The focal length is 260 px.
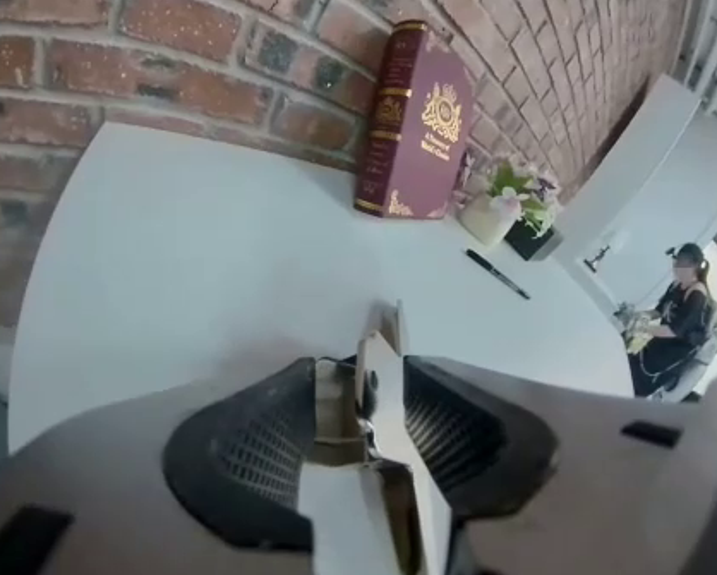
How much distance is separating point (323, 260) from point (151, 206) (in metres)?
0.138

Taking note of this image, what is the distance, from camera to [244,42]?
161 mm

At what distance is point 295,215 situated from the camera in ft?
0.756

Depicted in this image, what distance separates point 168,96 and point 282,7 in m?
0.142

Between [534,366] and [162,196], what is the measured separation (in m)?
0.408

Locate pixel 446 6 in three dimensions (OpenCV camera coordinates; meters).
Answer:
(0.115, -0.344, 0.192)

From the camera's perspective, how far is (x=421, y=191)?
0.975ft

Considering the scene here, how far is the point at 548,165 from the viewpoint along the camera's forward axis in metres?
0.756

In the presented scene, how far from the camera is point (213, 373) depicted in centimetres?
12.1

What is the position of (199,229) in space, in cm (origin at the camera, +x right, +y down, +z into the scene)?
(-11.3, -3.7, 16.3)

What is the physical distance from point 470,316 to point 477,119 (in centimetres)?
38.8

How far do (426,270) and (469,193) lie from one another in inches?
15.36

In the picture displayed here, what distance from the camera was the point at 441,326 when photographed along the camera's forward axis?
0.777 ft

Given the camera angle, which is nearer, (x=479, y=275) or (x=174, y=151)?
(x=174, y=151)

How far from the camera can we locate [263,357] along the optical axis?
14.0 centimetres

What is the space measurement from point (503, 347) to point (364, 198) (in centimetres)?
22.7

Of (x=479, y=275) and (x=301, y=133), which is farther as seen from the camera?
(x=479, y=275)

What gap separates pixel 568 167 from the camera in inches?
35.87

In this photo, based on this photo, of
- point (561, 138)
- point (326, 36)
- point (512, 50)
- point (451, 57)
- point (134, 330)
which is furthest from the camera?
point (561, 138)

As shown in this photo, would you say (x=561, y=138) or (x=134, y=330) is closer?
(x=134, y=330)

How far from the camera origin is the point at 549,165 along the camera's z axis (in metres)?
0.765

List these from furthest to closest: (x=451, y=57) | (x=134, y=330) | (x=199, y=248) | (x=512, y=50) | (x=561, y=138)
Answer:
(x=561, y=138), (x=512, y=50), (x=451, y=57), (x=199, y=248), (x=134, y=330)

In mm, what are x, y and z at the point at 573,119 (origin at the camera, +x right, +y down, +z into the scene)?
(722, -511, 577)
